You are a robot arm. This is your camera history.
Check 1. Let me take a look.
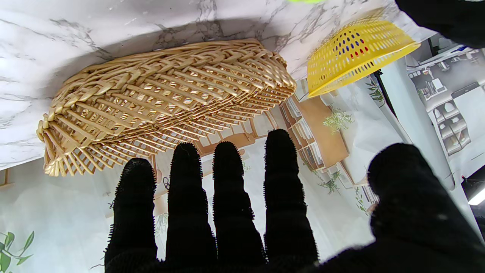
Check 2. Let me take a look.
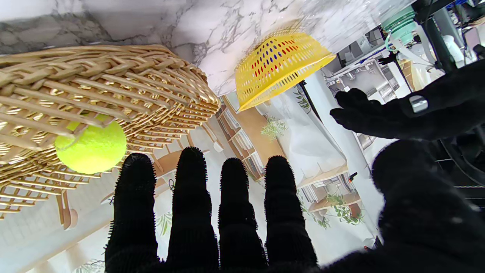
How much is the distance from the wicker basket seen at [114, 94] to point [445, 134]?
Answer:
30.1 centimetres
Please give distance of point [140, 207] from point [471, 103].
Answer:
28.8 centimetres
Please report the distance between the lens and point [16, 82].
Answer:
11.1 centimetres
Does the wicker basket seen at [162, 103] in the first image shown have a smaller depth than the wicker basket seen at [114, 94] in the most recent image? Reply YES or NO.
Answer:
NO
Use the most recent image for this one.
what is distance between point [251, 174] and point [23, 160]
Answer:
80.6 centimetres
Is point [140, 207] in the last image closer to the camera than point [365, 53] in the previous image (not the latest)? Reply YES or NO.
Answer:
YES
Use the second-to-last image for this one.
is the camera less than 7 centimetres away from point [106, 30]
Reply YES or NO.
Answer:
NO
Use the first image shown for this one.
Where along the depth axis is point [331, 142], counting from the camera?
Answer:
103.2 centimetres
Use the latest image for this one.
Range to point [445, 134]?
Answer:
20.7 centimetres
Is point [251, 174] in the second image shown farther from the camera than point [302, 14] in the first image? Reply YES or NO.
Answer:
YES
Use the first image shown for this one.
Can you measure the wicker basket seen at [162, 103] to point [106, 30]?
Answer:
6.6 centimetres
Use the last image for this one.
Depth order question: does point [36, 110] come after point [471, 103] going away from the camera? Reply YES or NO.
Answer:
NO
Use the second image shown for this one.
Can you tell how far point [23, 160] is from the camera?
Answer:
23.7 centimetres
